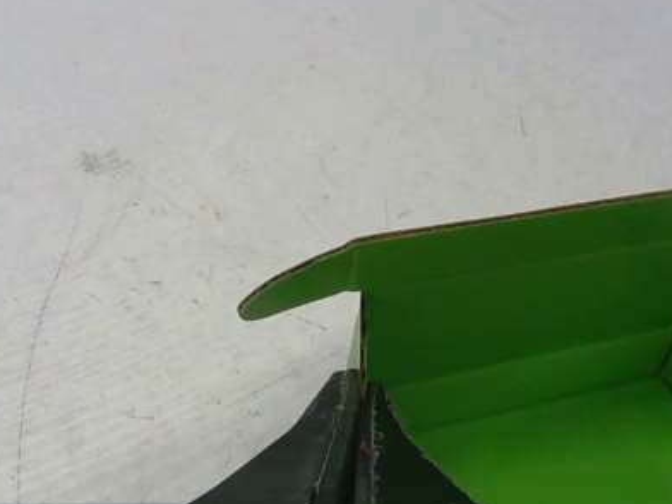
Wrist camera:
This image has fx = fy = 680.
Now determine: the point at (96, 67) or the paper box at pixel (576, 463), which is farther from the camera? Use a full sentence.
Of the point at (96, 67) and the paper box at pixel (576, 463), the one farther from the camera is the point at (96, 67).
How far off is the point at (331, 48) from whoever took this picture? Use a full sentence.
The z-distance from the camera to the point at (331, 48) is 33.9 cm.
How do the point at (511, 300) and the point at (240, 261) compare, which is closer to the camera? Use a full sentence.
Of the point at (511, 300) and the point at (240, 261), the one in front from the camera's view is the point at (511, 300).
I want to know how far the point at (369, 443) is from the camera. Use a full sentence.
The point at (369, 443) sits 10.0 cm from the camera.
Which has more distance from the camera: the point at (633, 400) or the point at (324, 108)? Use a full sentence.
Looking at the point at (324, 108) and the point at (633, 400), the one further back is the point at (324, 108).
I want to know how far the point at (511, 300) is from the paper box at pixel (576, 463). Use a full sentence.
Taking depth into account, the point at (511, 300) and the paper box at pixel (576, 463) are 8.7 cm apart.
